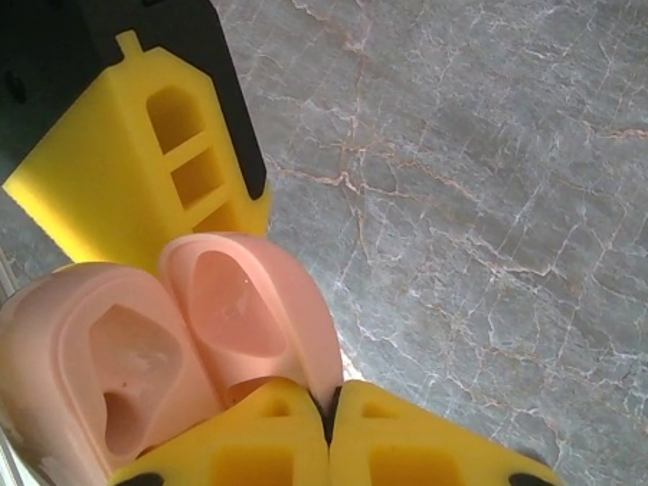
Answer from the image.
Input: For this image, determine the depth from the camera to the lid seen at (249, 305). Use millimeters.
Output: Close to 87 mm.
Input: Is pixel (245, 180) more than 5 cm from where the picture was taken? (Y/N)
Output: Y
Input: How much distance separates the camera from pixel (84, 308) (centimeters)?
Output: Depth: 7.5 cm.
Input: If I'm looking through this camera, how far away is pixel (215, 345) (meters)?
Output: It's 0.089 m away.
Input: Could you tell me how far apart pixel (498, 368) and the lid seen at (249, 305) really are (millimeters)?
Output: Roughly 184 mm.
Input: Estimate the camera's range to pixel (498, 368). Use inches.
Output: Depth: 9.6 in.
